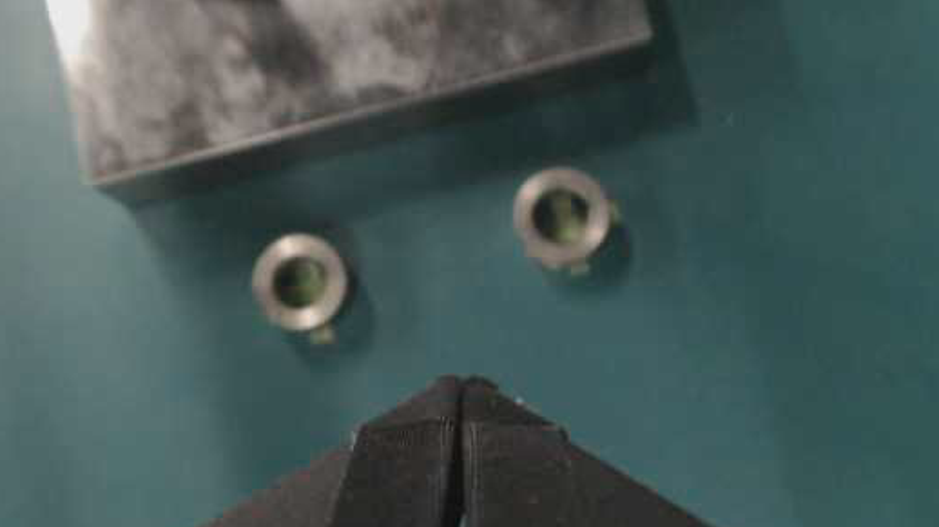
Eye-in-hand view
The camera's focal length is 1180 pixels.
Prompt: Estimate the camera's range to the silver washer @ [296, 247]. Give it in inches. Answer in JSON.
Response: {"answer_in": 12.3}

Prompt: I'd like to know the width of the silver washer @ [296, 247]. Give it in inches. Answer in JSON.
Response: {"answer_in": 1.0}

